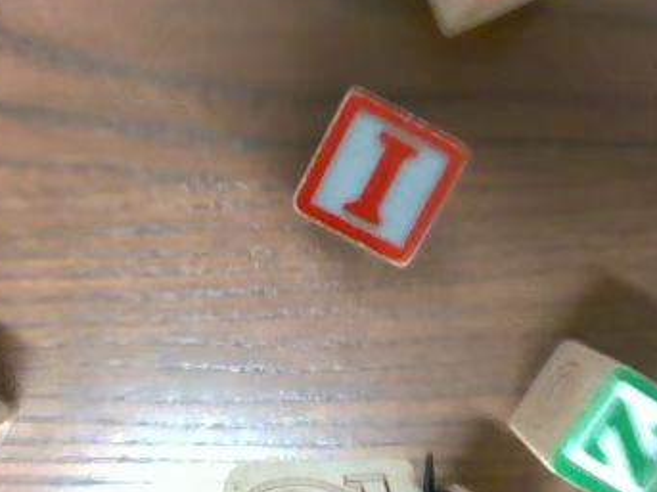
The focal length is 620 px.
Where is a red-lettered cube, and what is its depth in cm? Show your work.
Location: (387, 165)
Edges: (348, 237), (413, 116)
Apparent span = sqrt((413 - 348)^2 + (237 - 116)^2) = 137 px
True span: about 2.9 cm
Depth = focal length * true span / apparent span = 620 * 2.9 / 137 = 13.1 cm
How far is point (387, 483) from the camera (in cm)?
9.3
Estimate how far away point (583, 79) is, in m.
0.16
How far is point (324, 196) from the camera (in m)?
0.14
